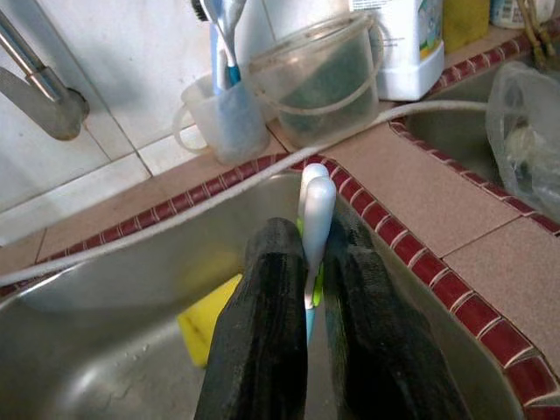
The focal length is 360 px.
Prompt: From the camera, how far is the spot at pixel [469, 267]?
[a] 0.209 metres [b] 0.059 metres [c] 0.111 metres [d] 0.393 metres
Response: a

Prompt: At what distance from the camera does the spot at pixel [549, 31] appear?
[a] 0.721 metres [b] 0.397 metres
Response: b

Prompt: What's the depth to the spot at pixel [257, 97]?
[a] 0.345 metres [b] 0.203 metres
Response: a

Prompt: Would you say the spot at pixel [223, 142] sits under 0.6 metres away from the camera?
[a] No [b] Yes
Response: b

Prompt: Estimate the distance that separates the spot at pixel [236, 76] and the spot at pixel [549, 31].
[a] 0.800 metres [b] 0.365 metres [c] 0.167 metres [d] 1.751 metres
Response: b

